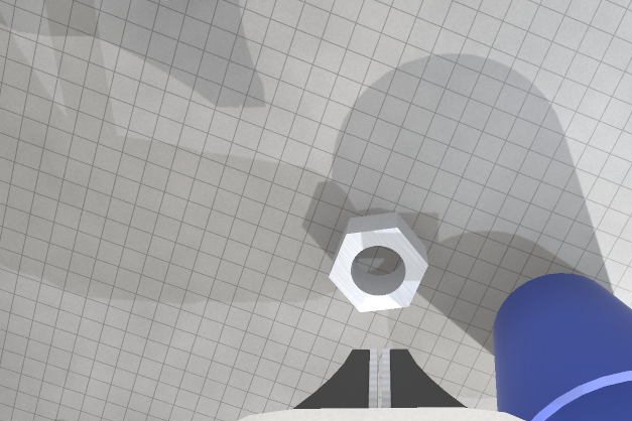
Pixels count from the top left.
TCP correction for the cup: right: 6.1 cm, up: 0.1 cm
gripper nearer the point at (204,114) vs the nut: the nut
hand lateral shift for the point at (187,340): left: 8.1 cm
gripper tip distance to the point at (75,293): 14.6 cm
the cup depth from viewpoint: 15.6 cm
